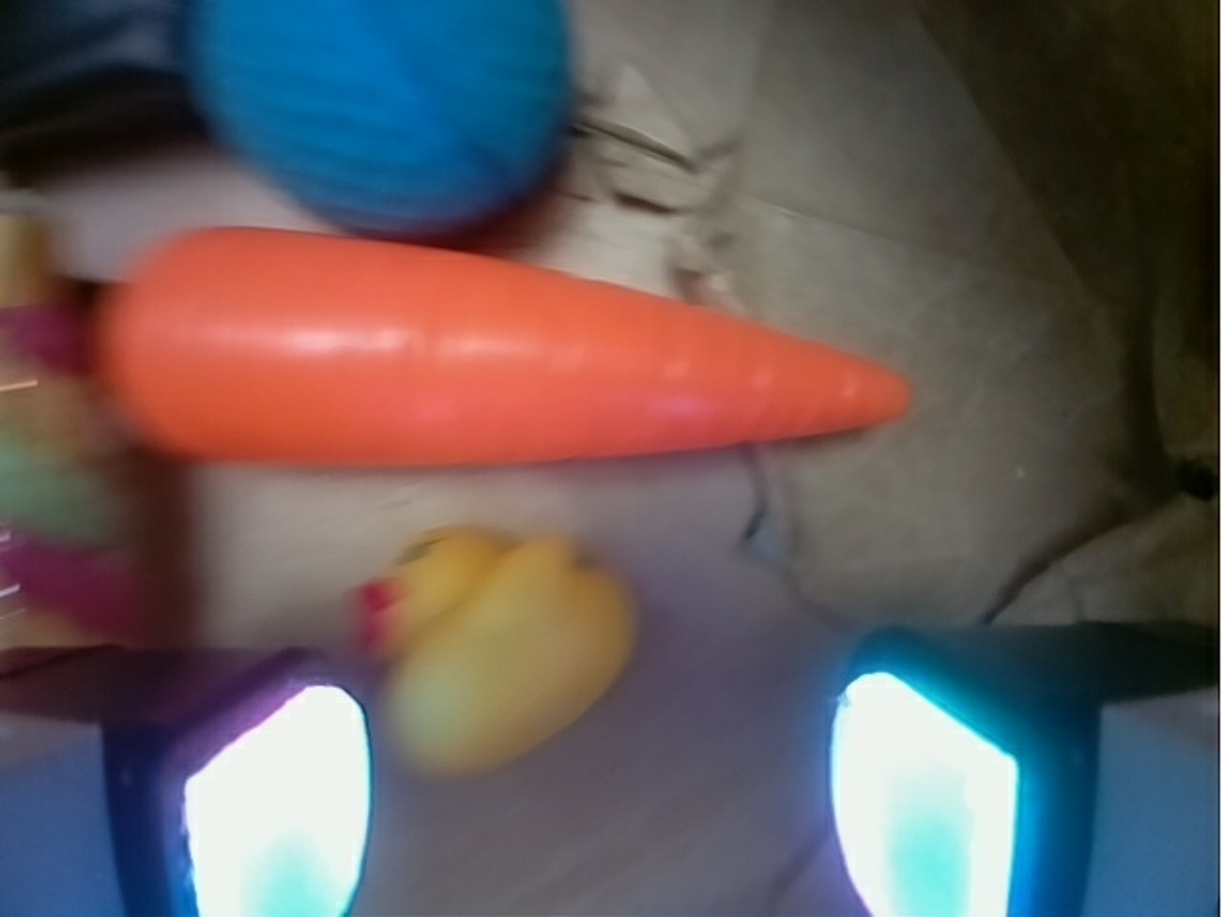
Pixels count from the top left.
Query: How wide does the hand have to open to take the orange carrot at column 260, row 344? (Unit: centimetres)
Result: 2.3 centimetres.
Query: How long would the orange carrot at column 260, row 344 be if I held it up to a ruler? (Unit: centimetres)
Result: 9.6 centimetres.
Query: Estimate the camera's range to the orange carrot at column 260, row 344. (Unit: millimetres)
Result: 68 millimetres.
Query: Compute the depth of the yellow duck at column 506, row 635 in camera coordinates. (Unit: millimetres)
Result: 77 millimetres.
